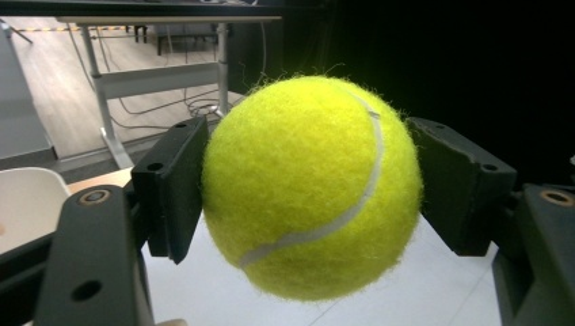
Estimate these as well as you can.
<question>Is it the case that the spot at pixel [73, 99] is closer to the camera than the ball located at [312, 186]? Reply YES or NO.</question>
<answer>NO.</answer>
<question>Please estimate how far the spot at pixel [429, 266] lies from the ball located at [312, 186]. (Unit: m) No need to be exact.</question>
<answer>approx 0.39 m</answer>
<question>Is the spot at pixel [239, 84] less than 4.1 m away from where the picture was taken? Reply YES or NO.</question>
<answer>YES.</answer>
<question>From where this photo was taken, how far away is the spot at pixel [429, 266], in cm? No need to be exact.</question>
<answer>Approximately 38 cm.</answer>
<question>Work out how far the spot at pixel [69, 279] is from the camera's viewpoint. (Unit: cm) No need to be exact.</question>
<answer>The depth is 5 cm.</answer>
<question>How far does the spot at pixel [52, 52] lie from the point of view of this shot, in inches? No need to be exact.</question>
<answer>Close to 122 in.</answer>
